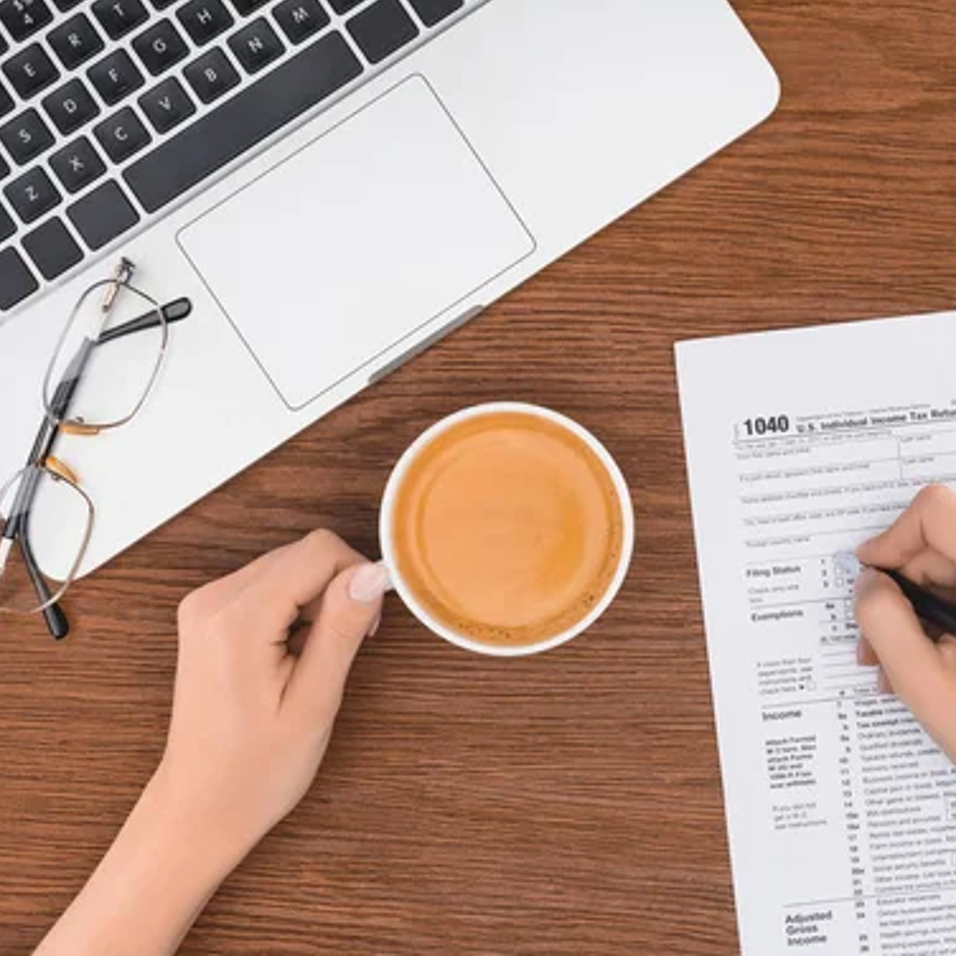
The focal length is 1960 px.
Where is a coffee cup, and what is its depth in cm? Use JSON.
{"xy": [507, 530], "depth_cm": 65.7}
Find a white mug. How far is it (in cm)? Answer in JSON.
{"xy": [392, 547], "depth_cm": 64.4}
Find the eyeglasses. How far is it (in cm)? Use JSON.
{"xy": [82, 410], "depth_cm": 68.3}
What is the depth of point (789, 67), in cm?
70.3
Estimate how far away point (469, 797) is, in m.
0.702
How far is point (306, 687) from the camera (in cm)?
67.4
